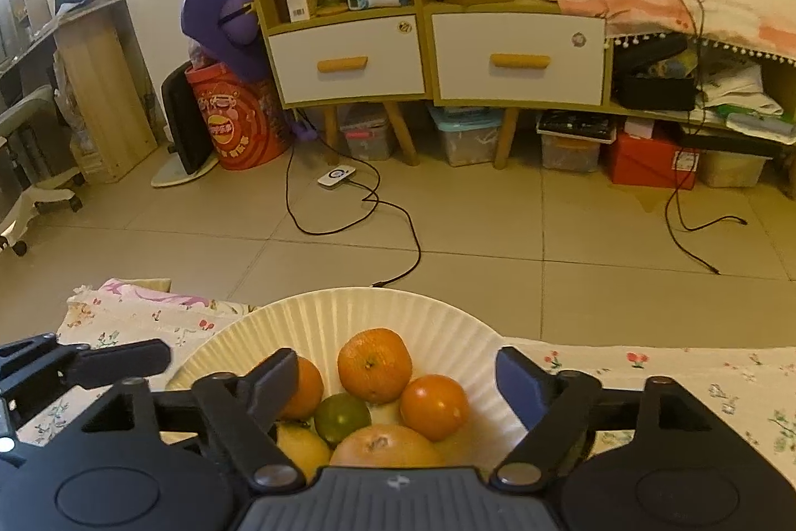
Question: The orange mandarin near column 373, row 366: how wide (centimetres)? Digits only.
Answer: 3.7

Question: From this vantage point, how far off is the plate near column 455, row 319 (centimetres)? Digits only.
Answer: 21.7

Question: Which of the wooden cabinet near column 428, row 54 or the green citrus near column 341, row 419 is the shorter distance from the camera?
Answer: green citrus

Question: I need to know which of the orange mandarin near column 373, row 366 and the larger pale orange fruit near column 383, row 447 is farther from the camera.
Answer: orange mandarin

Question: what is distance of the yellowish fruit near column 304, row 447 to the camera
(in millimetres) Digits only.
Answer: 173

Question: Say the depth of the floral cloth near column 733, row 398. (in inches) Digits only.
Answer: 7.0

